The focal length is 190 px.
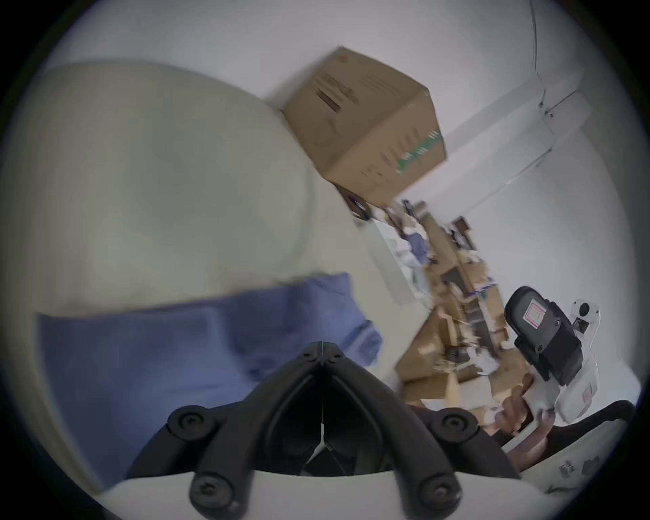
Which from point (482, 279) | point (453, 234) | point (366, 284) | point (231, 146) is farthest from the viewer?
point (453, 234)

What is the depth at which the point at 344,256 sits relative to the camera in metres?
0.477

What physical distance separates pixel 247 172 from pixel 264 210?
0.105 meters

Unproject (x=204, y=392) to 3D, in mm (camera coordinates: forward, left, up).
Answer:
(129, 113, -124)

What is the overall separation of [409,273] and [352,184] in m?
0.409

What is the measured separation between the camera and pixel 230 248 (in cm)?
24.3

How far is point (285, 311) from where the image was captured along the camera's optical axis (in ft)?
0.802

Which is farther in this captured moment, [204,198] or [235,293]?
[204,198]

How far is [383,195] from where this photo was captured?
2.943 ft

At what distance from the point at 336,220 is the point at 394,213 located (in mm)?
759

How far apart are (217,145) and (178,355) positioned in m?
0.396

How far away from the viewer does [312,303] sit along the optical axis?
276 millimetres

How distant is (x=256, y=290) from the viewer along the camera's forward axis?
238 mm

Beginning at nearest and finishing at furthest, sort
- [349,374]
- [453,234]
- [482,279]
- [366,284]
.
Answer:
[349,374] → [366,284] → [482,279] → [453,234]

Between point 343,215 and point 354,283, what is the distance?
10.54 inches

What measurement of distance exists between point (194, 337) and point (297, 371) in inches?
5.63

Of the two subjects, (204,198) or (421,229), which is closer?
(204,198)

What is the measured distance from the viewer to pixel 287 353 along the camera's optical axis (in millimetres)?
209

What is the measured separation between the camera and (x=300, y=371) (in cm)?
7.4

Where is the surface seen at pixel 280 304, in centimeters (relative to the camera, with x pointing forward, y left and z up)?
(24.6, 6.0, -5.7)

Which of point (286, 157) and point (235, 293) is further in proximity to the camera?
point (286, 157)

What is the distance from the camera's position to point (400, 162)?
69.4 cm

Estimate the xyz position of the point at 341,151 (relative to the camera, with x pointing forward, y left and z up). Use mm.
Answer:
(605, -56, 384)
